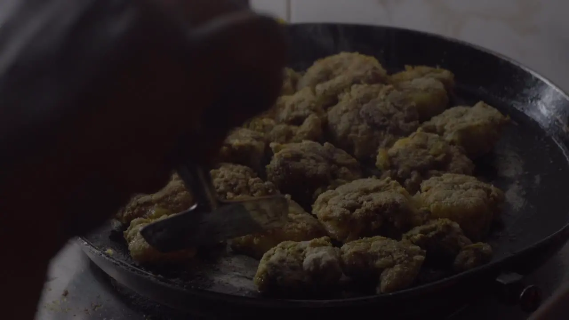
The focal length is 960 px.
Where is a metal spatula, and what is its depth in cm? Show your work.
Pixel: (213, 216)
Edges: (140, 230), (287, 205)
Size in the image = √((287 - 140)² + (230 - 205)²) = 149 px
Real size ≈ 8.0 cm
Depth = focal length · real size / size in the image = 960 · 8.0 / 149 = 51.5 cm
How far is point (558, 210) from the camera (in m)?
0.59
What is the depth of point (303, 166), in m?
0.61
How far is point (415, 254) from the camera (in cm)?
53.4
